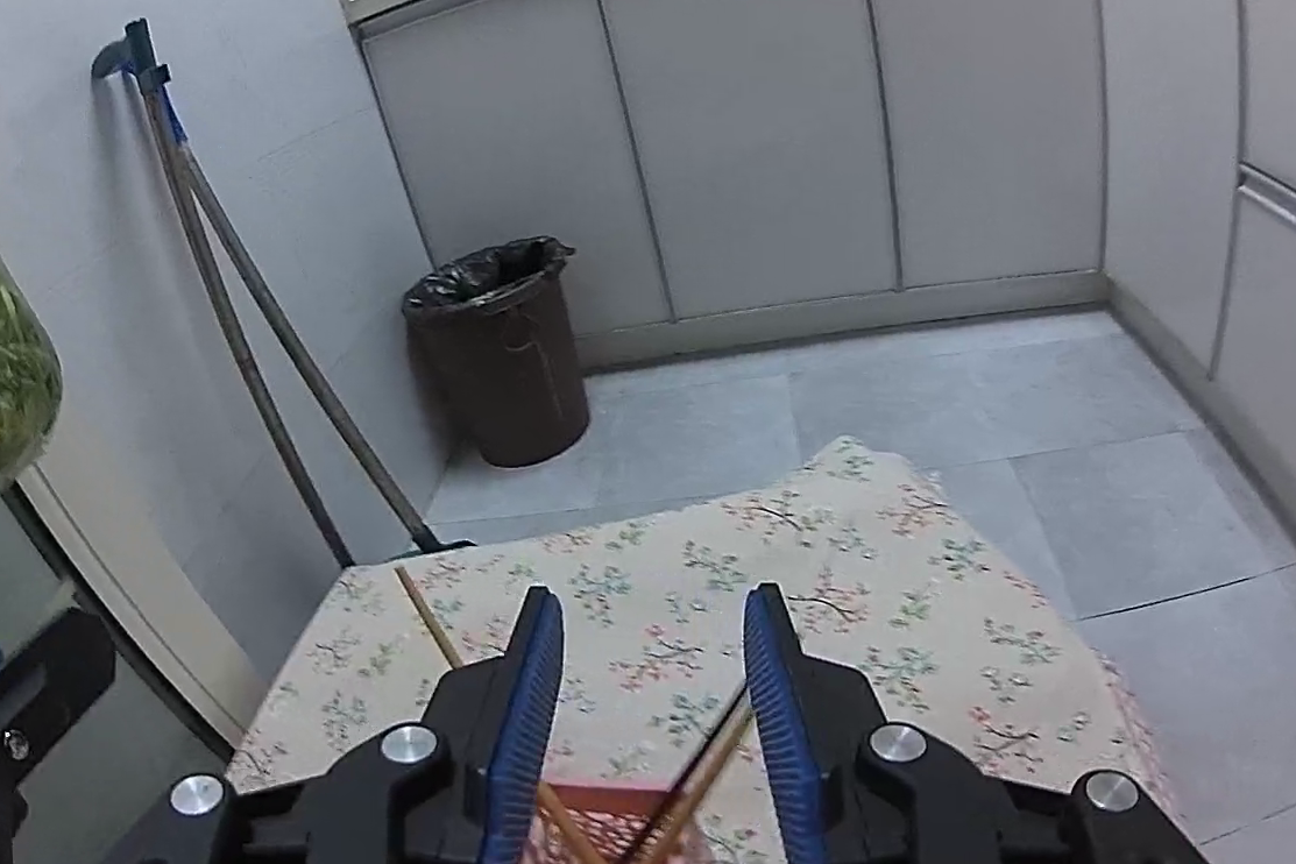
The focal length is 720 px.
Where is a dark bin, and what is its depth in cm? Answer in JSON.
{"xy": [503, 352], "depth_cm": 102.6}
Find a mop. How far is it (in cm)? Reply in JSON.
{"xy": [218, 281], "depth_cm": 56.5}
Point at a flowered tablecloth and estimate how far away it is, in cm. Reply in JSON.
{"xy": [852, 595], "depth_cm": 45.3}
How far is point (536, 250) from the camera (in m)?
1.117
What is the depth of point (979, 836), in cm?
6.3
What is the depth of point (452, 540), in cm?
103.8
